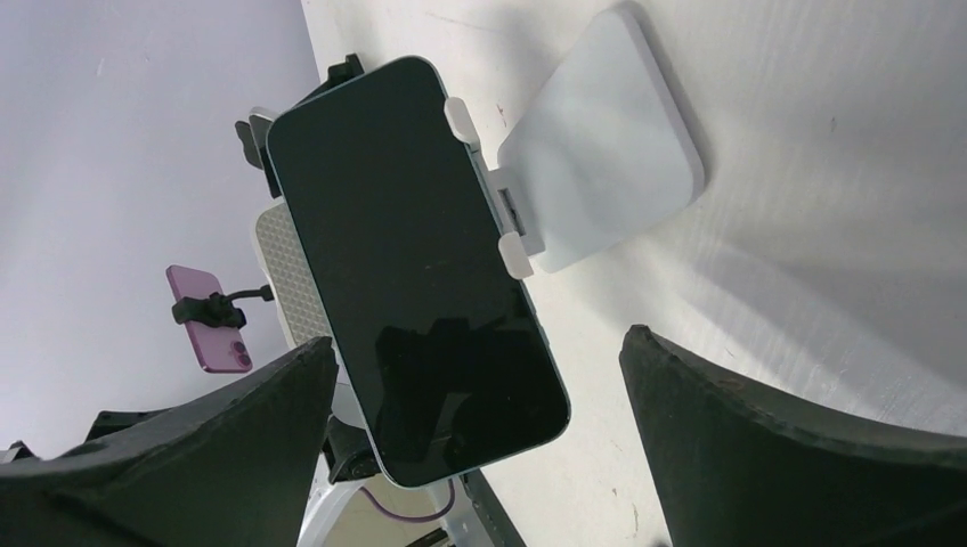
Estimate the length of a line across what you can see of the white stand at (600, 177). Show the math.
Physical span ≈ 6.9 cm
Edges: (553, 73), (628, 237)
Span in the image = √((628 − 553)² + (237 − 73)²) = 180 px
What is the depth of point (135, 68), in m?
0.57
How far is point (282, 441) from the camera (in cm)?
10.8
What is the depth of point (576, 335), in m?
0.25
